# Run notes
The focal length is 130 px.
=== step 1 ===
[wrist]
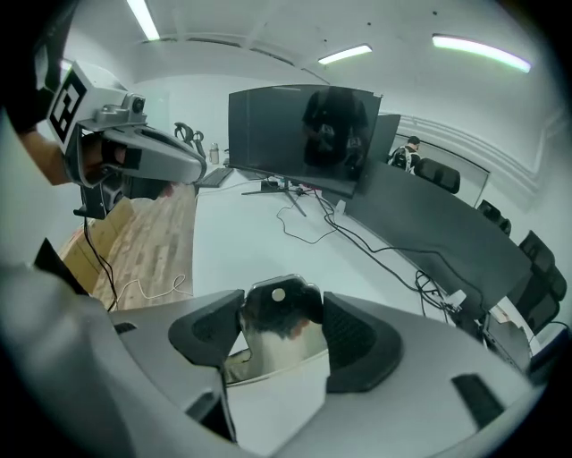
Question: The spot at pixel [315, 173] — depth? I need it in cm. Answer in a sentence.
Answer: The spot at pixel [315, 173] sits about 49.1cm away.

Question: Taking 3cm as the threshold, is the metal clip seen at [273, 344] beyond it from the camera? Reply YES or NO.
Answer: YES.

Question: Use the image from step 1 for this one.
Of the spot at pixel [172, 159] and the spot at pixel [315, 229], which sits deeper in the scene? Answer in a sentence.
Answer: The spot at pixel [315, 229] is deeper.

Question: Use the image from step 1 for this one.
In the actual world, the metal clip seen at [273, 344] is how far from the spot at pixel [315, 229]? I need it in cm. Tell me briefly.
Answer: Straight line: 41.1cm.

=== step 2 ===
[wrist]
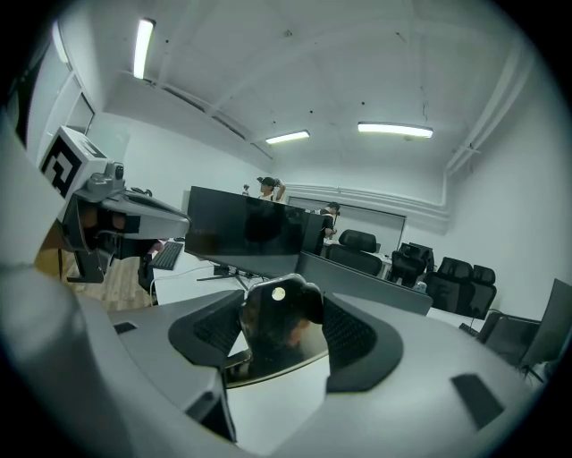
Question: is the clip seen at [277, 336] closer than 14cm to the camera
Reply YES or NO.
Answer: YES.

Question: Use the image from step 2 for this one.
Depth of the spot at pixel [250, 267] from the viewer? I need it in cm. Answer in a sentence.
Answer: The spot at pixel [250, 267] sits about 64.0cm away.

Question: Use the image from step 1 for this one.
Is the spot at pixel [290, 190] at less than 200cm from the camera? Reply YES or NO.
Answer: YES.

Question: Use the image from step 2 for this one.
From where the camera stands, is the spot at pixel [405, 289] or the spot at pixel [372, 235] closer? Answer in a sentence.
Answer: The spot at pixel [405, 289] is in front.

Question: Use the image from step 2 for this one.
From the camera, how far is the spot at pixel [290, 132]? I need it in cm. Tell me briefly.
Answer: Maybe 257.3cm.

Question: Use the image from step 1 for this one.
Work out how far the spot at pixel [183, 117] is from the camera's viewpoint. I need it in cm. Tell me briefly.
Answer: Approximately 190.6cm.

